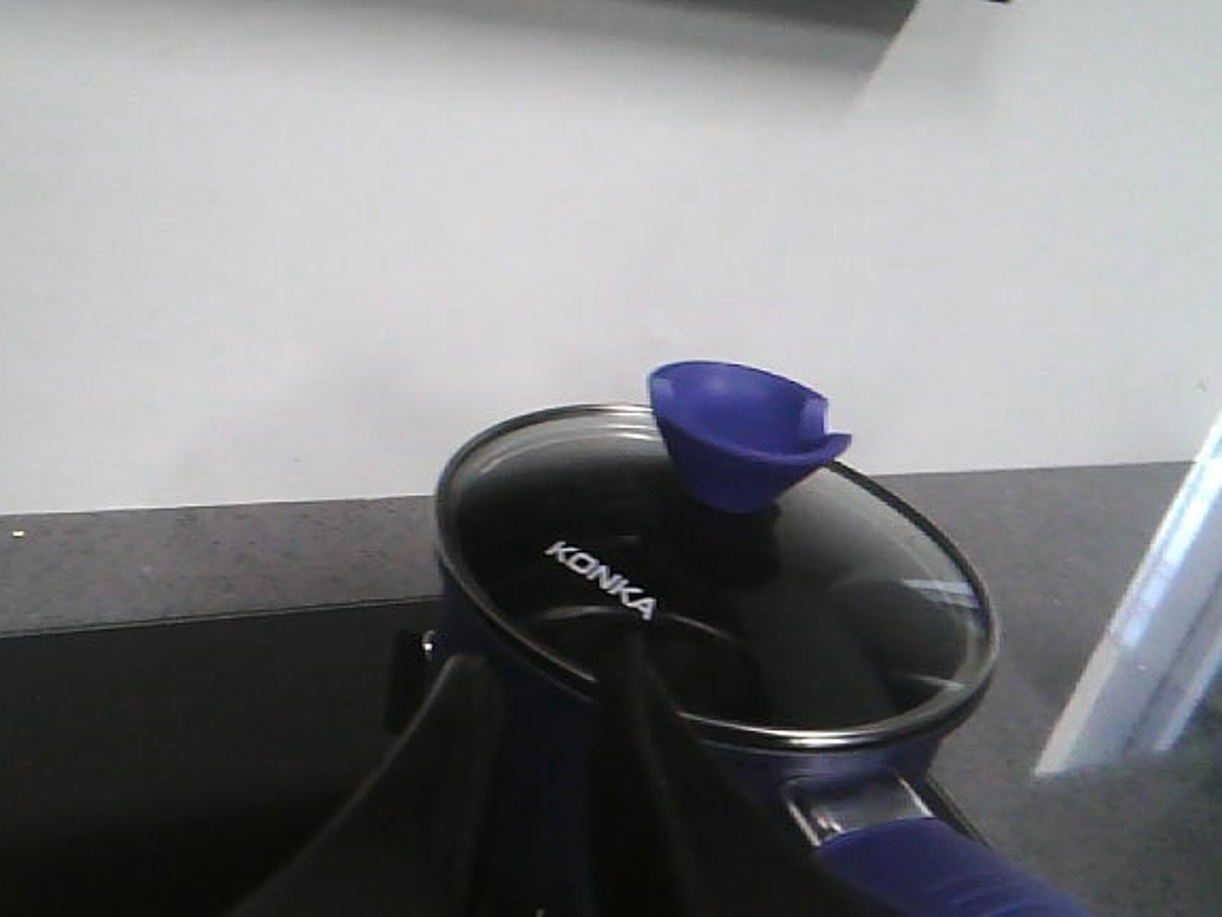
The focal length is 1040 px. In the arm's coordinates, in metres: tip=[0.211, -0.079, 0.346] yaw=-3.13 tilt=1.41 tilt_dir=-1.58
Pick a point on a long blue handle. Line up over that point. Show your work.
Long blue handle: pixel (973, 901)
Where the gripper would land: below the picture
Error right in the picture ≈ 0.101 m
Error up in the picture ≈ 0.053 m
Picture right, in the arm's axes = (cos(yaw), sin(yaw)) = (cos(-3.13), sin(-3.13)) = (-1.000, -0.012)
Picture up, in the arm's axes = (-sin(yaw), cos(yaw)) = (0.012, -1.000)
Move = error right × picture right + error up × picture up = 0.101 × (-1.000, -0.012) + 0.053 × (0.012, -1.000) = (-0.100, -0.054) m
New position = tip + move = (0.211, -0.079) + (-0.100, -0.054) = (0.111, -0.133) m
Distance to move = √((-0.100)² + (-0.054)²) = 0.114 m
Lined up before the move (within 0.02 m)? 0.114 ≥ 0.02, so no
